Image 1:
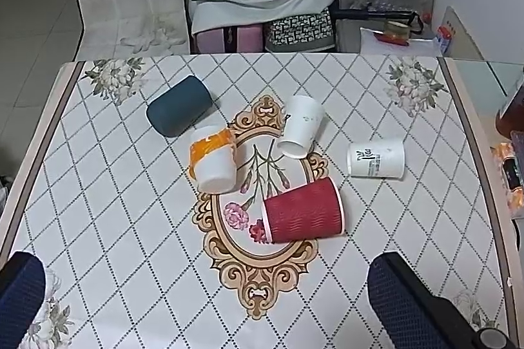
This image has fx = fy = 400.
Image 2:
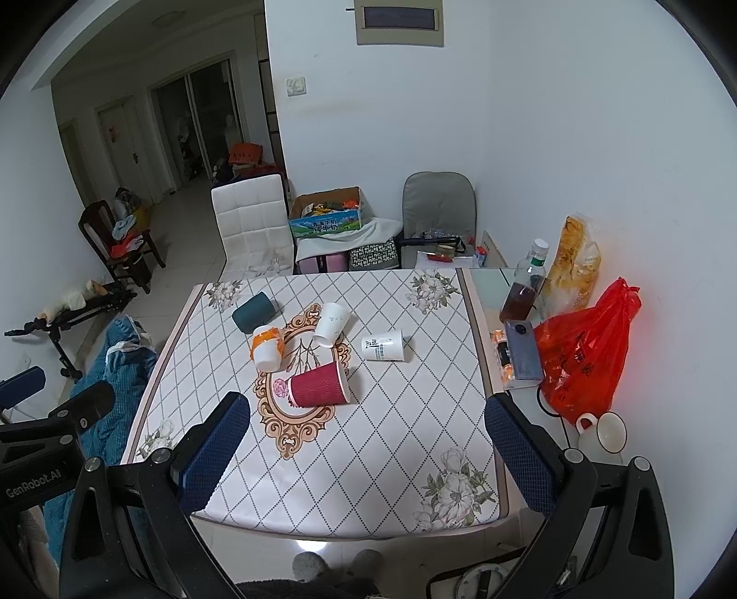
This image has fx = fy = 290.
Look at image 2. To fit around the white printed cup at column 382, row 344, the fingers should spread 61mm.
